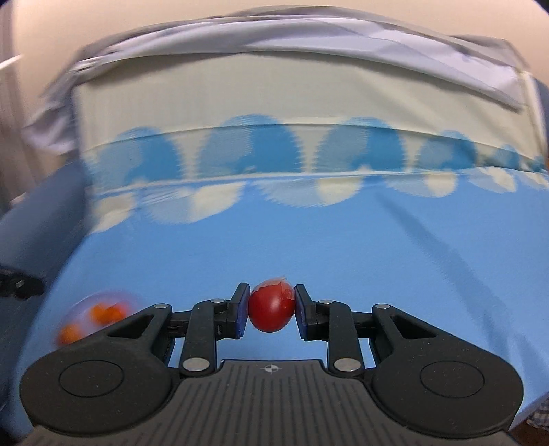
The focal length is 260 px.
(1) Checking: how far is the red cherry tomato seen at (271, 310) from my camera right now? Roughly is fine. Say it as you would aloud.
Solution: Twelve centimetres.
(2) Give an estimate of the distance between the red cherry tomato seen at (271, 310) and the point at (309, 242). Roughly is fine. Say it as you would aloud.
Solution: Thirty-seven centimetres.
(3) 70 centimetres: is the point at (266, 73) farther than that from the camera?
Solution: No.
